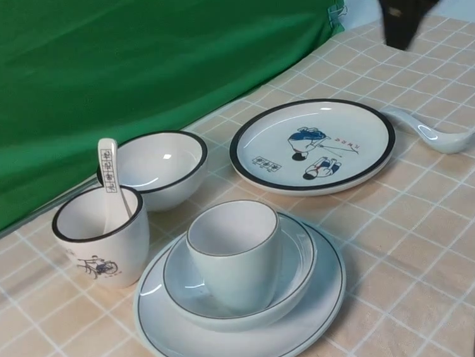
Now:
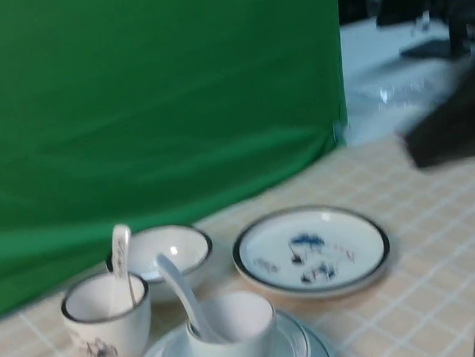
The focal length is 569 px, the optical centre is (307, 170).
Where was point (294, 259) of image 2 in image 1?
[295, 155]
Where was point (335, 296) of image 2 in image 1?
[340, 190]
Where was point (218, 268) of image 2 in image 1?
[215, 170]
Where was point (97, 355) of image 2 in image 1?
[96, 270]
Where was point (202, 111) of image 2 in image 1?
[182, 2]
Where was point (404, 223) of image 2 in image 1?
[409, 109]
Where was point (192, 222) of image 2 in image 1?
[185, 125]
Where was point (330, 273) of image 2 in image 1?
[333, 167]
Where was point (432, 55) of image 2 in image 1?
out of view
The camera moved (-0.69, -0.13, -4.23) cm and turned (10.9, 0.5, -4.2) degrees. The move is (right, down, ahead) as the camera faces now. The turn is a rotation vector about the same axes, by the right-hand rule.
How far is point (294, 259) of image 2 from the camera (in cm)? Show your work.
In image 1: (295, 155)
Lens distortion: small
Without the rotation = (295, 155) rotated by (-10.9, -0.5, 4.2) degrees = (287, 263)
Disparity in x = 287 - 294 = -7 px, too small to triangulate
Estimated depth ~ 69.6 cm
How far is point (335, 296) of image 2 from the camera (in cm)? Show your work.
In image 1: (340, 190)
Lens distortion: small
Without the rotation = (340, 190) rotated by (-10.9, -0.5, 4.2) degrees = (330, 303)
Disparity in y = 303 - 296 = 7 px, too small to triangulate
Estimated depth ~ 63.5 cm
